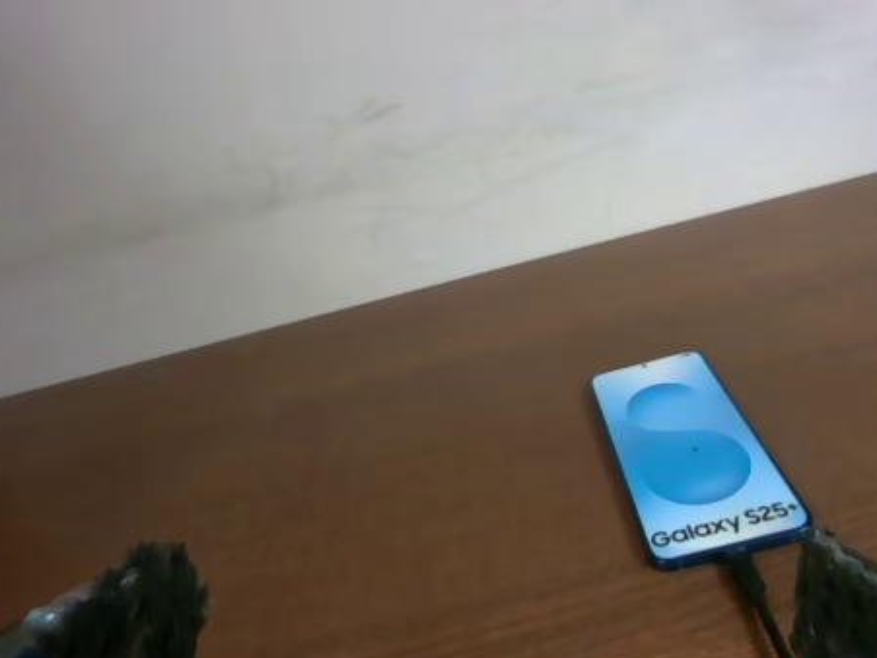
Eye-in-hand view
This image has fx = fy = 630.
<question>quick check: the phone left or right of the tool tip</question>
<answer>right</answer>
<question>How far does the hand have to reach forward to get level with the phone? In cm, please. Digits only.</question>
<answer>16.9</answer>
